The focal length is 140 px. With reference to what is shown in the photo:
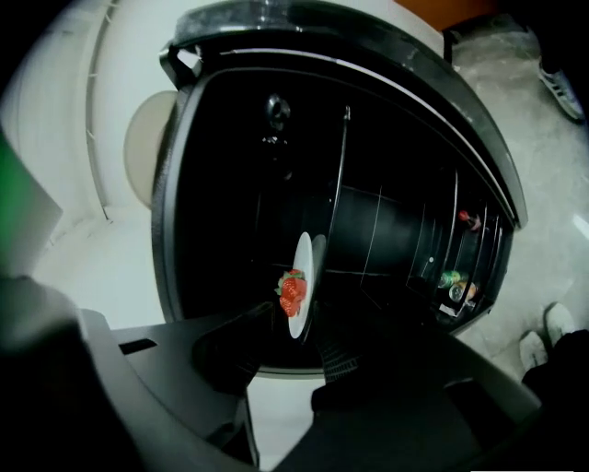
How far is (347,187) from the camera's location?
368 millimetres

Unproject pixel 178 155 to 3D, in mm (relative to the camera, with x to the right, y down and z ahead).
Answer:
(-103, -71, 90)

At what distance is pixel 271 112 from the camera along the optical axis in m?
0.127

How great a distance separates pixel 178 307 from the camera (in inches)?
4.47

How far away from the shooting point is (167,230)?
100mm

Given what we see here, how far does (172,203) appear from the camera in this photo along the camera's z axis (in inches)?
3.81

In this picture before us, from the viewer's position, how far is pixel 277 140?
5.90 inches

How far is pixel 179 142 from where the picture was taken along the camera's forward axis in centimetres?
8.8

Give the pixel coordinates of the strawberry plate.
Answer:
(306, 254)

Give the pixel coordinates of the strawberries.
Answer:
(292, 291)

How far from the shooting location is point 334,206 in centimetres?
13.6
